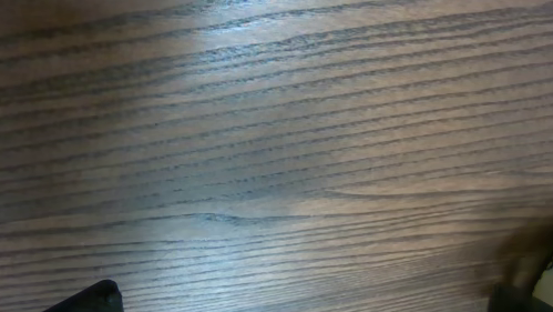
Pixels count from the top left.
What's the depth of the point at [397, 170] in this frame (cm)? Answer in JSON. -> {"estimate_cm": 20.2}
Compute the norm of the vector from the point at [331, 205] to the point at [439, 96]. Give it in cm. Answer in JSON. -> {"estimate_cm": 8.4}
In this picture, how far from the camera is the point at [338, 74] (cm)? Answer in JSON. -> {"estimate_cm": 17.4}
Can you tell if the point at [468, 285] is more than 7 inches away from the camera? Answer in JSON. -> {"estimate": true}
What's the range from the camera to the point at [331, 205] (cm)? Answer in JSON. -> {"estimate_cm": 19.9}
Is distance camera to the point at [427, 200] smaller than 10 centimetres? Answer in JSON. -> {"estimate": false}
